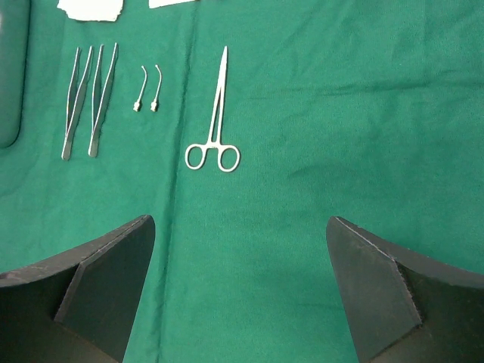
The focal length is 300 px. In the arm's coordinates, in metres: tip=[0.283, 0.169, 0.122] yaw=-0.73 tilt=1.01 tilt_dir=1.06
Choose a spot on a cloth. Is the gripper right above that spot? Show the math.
Cloth: at (353, 119)
Going straight down, the gripper lands at: (283, 215)
Gap right in the picture ≈ 0.063 m
Gap up in the picture ≈ 0.082 m
Picture right, in the arm's axes = (cos(yaw), sin(yaw)) = (cos(-0.73), sin(-0.73)) = (0.745, -0.667)
Picture up, in the arm's axes = (-sin(yaw), cos(yaw)) = (0.667, 0.745)
Move = gap right × picture right + gap up × picture up = 0.063 × (0.745, -0.667) + 0.082 × (0.667, 0.745) = (0.102, 0.019) m
Goal = tip + move = (0.283, 0.169) + (0.102, 0.019) = (0.385, 0.188) m
Distance to move = √(0.102² + 0.019²) = 0.104 m
Lined up (within 0.02 m)? 0.104 ≥ 0.02, so no
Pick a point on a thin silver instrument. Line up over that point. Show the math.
Thin silver instrument: at (219, 101)
Going straight down, the gripper lands at: (283, 215)
Gap right in the picture ≈ -0.061 m
Gap up in the picture ≈ 0.112 m
Picture right, in the arm's axes = (cos(yaw), sin(yaw)) = (cos(-0.73), sin(-0.73)) = (0.745, -0.667)
Picture up, in the arm's axes = (-sin(yaw), cos(yaw)) = (0.667, 0.745)
Move = gap right × picture right + gap up × picture up = -0.061 × (0.745, -0.667) + 0.112 × (0.667, 0.745) = (0.029, 0.124) m
Goal = tip + move = (0.283, 0.169) + (0.029, 0.124) = (0.312, 0.293) m
Distance to move = √(0.029² + 0.124²) = 0.127 m
Lined up to begin with (within 0.02 m)? 0.127 ≥ 0.02, so no
